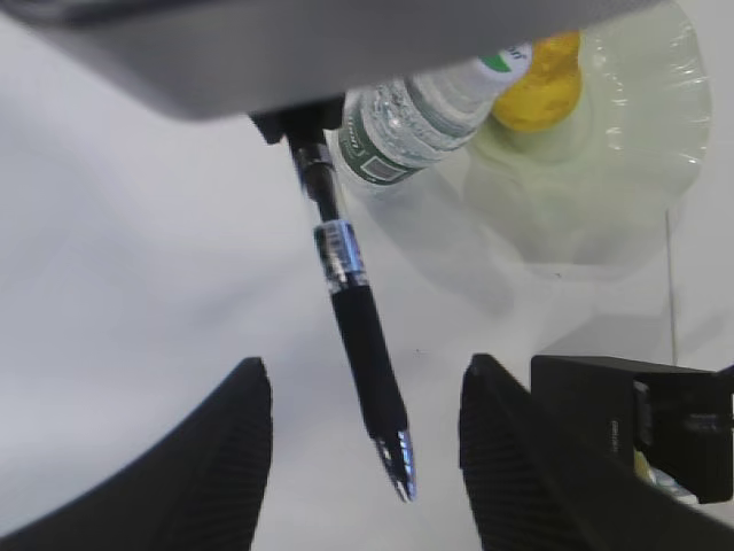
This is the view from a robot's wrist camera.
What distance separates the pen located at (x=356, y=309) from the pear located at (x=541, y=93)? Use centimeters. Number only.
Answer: 27.6
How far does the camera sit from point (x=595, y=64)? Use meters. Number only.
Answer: 0.461
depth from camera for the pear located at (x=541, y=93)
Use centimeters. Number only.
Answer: 38.0
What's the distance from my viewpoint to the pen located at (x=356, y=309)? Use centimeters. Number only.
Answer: 16.4
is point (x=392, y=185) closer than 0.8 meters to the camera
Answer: yes
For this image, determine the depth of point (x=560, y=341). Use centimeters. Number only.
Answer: 43.1
